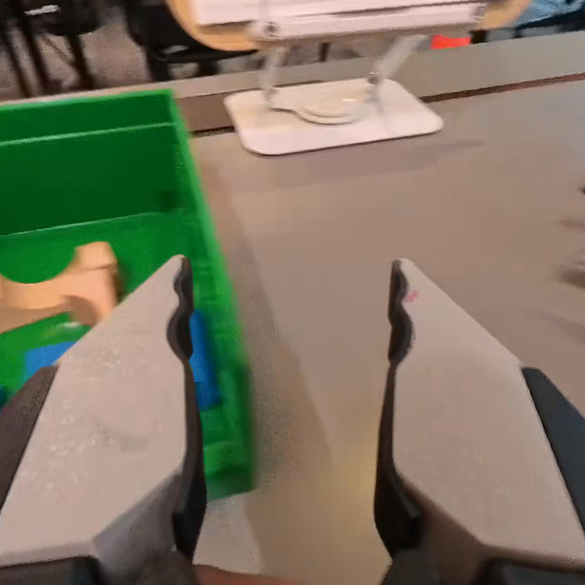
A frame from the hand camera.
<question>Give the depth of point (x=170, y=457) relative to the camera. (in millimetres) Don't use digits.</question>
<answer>Seventy-three millimetres</answer>
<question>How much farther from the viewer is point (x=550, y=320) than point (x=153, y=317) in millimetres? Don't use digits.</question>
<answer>Two hundred thirty millimetres</answer>
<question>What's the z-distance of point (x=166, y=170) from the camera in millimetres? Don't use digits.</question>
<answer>Four hundred eight millimetres</answer>
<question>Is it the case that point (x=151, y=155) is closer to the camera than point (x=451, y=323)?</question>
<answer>No</answer>
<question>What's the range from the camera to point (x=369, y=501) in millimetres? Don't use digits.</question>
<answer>Two hundred forty-five millimetres</answer>
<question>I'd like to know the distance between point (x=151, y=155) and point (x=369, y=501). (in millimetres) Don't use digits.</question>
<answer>Three hundred eight millimetres</answer>
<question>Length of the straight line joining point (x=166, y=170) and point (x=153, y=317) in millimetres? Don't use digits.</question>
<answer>Three hundred thirty-one millimetres</answer>
